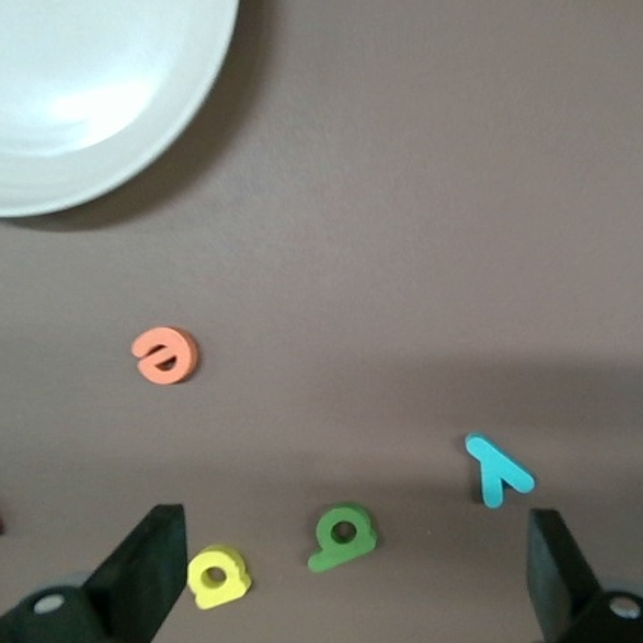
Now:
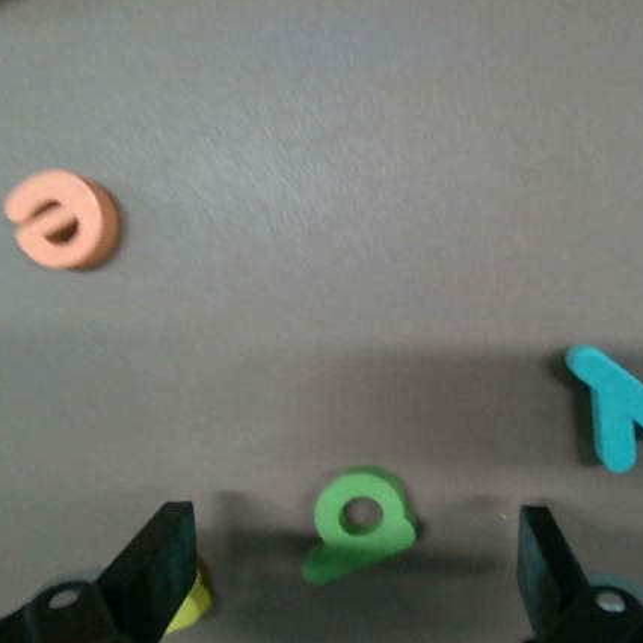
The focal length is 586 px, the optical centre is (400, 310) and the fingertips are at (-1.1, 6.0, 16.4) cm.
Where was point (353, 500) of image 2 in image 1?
[339, 523]
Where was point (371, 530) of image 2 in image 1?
[349, 540]
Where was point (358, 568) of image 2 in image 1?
[342, 562]
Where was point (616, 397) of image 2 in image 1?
[491, 465]
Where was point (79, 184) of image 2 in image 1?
[176, 335]
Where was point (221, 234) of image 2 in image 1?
[261, 360]
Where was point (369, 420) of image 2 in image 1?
[349, 475]
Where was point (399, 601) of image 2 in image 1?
[368, 581]
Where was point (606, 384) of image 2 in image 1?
[485, 457]
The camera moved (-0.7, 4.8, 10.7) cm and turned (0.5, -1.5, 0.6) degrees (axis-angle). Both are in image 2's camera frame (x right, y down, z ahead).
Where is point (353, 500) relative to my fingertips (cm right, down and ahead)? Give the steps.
Match in image 1: (339, 523)
Lens distortion: small
Corrected for the turn = (339, 523) rotated by (-0.5, 1.5, -0.6) degrees = (357, 529)
Disparity in y = 529 − 500 = 29 px
Pixels from centre = 529 − 310 = 219 px
Depth = (focal length × move down − pixels from centre × move ahead) ÷ disparity = (586 × 4.8 − 219 × 10.7) ÷ 29 = (2812.8 − 2343.3) ÷ 29 = 469.5 ÷ 29 = 16.2 cm
Right of the camera = (x − centre x) × depth ÷ focal length = (353 − 400) × 16.2 ÷ 586 = -1.3 cm
Down from the camera = (y − centre y) × depth ÷ focal length = (500 − 310) × 16.2 ÷ 586 = 5.3 cm
From the fingertips = (right, down, depth) − fingertips = (-1.3, 5.3, 16.2) − (-1.1, 6.0, 16.4) = (-0.2, -0.7, -0.2) cm
Would the fingertips close on that exact spot? yes
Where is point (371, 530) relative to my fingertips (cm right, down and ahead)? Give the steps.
Match in image 1: (349, 540)
Lens distortion: small, but the shift is too small to rely on once the turn is undone
Depth ≈ 15.6 cm
Right of the camera = (x − centre x) × depth ÷ focal length = (371 − 400) × 15.6 ÷ 586 = -0.8 cm
Down from the camera = (y − centre y) × depth ÷ focal length = (530 − 310) × 15.6 ÷ 586 = 5.9 cm
From the fingertips = (right, down, depth) − fingertips = (-0.8, 5.9, 15.6) − (-1.1, 6.0, 16.4) = (0.3, -0.1, -0.8) cm
Would the fingertips close on that exact spot? yes
